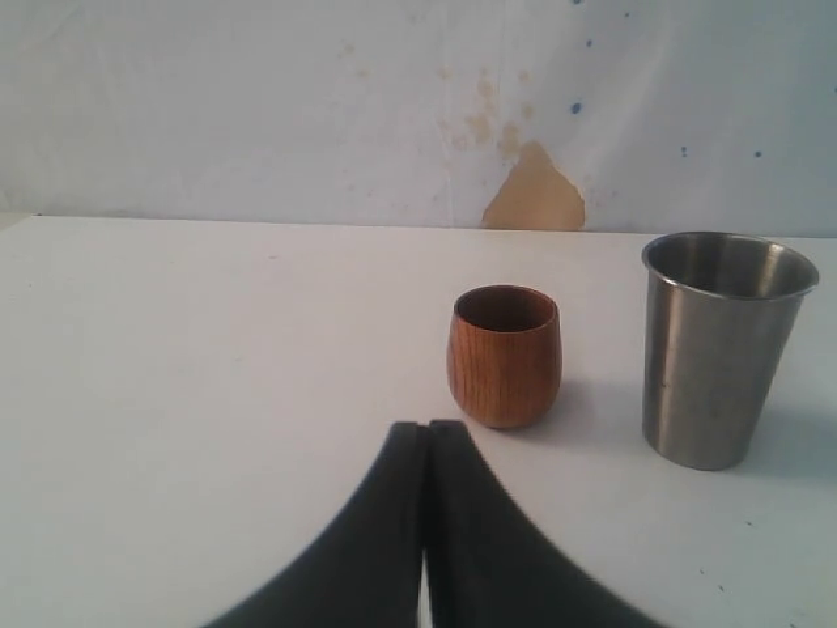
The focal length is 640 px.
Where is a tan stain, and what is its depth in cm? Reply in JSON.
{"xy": [536, 196], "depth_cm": 71.2}
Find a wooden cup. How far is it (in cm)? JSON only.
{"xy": [504, 347], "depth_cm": 37.8}
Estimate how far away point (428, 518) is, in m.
0.098
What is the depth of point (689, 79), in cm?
63.2
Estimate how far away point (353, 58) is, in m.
0.669
